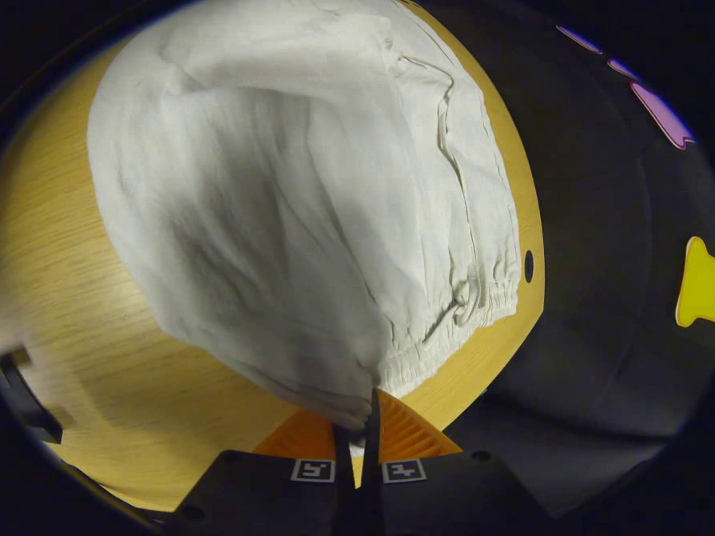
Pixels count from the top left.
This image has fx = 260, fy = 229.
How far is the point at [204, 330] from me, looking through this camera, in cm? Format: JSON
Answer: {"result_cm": 9.2}
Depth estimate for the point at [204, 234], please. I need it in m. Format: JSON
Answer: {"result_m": 0.093}
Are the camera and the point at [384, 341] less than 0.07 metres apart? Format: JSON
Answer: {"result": false}
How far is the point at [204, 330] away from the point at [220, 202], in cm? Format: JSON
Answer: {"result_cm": 6.3}
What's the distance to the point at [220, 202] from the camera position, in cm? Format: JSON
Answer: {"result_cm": 9.6}
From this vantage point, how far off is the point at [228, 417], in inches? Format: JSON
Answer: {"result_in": 3.9}
